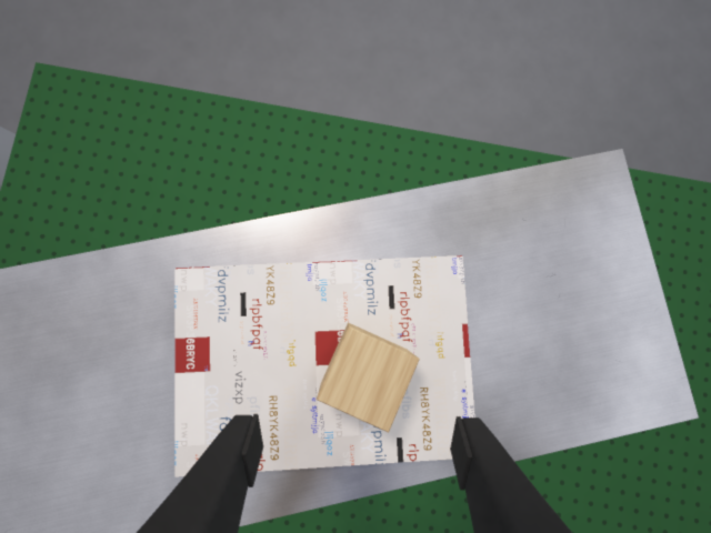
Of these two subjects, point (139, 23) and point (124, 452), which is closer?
point (124, 452)

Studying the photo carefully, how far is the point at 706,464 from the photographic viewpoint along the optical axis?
283 millimetres

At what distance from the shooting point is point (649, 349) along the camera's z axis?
0.290 metres

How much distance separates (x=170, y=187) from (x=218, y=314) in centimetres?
11.2

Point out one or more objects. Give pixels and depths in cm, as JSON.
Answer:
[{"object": "cube", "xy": [368, 376], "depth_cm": 22.2}, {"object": "book", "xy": [291, 343], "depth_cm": 27.0}]

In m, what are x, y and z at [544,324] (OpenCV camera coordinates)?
(0.151, 0.047, 0.290)

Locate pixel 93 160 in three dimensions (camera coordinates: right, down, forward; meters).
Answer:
(-0.209, -0.085, 0.290)

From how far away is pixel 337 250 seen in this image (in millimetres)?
290

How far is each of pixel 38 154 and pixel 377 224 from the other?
0.906 ft

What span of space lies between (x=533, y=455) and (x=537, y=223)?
182mm

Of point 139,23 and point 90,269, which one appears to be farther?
point 139,23

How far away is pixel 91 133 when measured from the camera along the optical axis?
29.2 cm

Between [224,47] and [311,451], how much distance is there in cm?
106.0

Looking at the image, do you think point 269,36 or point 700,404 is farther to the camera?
point 269,36

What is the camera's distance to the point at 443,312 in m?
0.276

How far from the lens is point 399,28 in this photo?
3.258ft

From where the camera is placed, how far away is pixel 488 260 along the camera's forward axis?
29.3 cm

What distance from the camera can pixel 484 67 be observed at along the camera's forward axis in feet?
3.249
